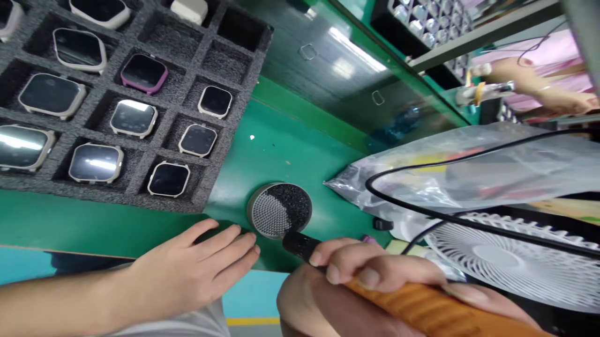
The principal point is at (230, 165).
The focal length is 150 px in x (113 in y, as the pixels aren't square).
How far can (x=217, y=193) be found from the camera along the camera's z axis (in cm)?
22.3

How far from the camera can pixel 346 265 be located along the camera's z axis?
0.410ft

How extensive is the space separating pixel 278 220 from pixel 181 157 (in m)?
0.202

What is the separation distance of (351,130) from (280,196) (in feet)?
0.901

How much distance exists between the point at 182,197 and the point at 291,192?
0.170m

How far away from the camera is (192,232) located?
17.5cm

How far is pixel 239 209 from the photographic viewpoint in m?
0.229

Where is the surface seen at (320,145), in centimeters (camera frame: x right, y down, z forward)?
(17.7, -5.2, 29.2)

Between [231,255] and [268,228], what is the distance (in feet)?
0.286

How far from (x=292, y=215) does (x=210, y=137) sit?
0.709 ft

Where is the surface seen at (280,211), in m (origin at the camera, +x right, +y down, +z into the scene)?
(0.083, 0.102, 0.245)

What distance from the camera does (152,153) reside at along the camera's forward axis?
0.516 ft

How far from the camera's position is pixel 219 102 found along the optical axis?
229 millimetres

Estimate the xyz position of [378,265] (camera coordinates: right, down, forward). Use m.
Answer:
(0.115, 0.103, 0.114)

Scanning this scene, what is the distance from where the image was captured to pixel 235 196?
231 mm

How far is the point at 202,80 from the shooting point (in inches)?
7.63

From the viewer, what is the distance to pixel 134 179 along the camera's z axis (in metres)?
0.151
